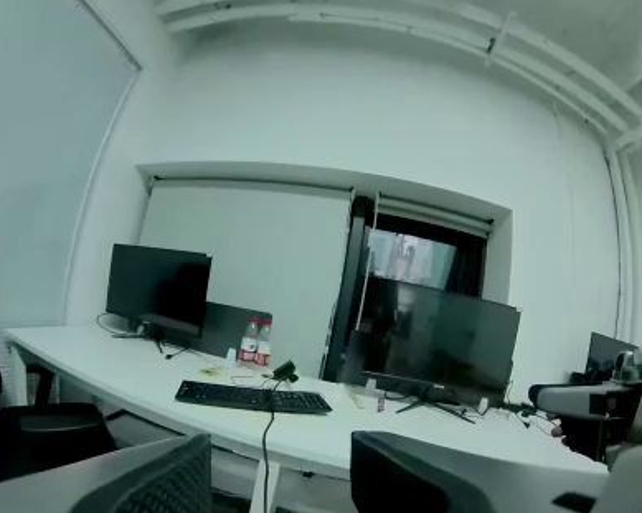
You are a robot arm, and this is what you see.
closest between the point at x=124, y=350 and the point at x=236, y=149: The point at x=124, y=350
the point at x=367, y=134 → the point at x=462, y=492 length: 146.6 cm
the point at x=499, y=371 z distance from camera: 84.8 cm
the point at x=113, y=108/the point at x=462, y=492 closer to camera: The point at x=462, y=492
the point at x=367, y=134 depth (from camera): 131.2 cm
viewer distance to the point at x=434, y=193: 129.6 cm
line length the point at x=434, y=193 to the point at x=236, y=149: 104.8 cm
